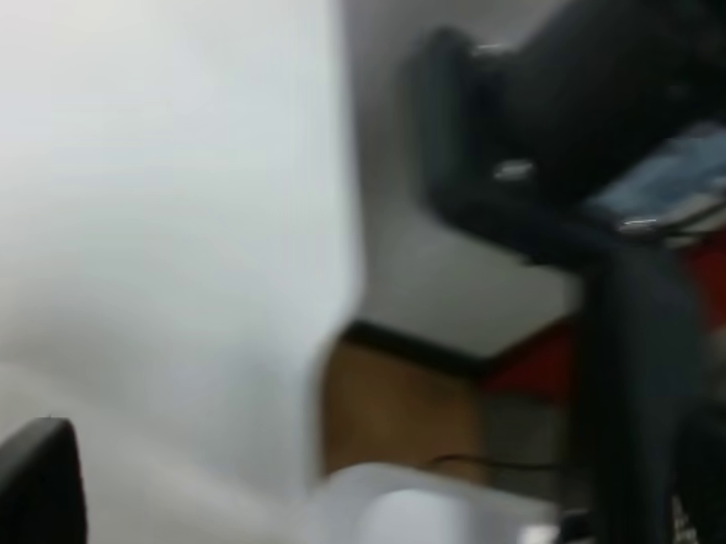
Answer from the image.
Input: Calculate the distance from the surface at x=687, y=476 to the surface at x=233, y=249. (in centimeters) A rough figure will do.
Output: ~24 centimeters
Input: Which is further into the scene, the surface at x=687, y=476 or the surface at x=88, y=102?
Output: the surface at x=88, y=102
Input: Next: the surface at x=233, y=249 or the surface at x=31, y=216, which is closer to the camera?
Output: the surface at x=31, y=216
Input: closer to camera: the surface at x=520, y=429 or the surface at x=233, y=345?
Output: the surface at x=233, y=345
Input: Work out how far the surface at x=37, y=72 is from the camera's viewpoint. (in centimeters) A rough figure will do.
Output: ~31 centimeters
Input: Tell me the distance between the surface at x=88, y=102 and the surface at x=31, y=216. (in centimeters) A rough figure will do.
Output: ~6 centimeters
